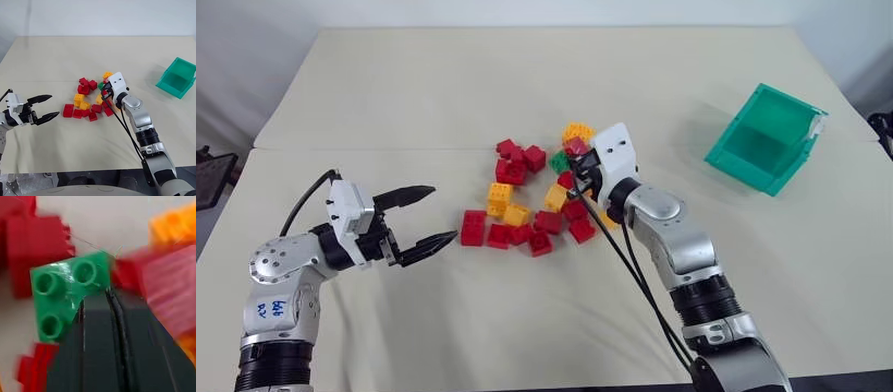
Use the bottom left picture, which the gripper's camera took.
far object pixel column 20, row 261 vs pixel column 168, row 269 = pixel column 20, row 261
the small green plastic studded brick at column 65, row 292 depth (from camera) = 117 mm
lens-to-pixel column 68, row 266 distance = 118 mm
camera depth of pixel column 16, row 224 = 159 mm
measured depth of pixel column 144, row 290 = 102 mm
pixel column 118, row 271 depth (from camera) = 109 mm
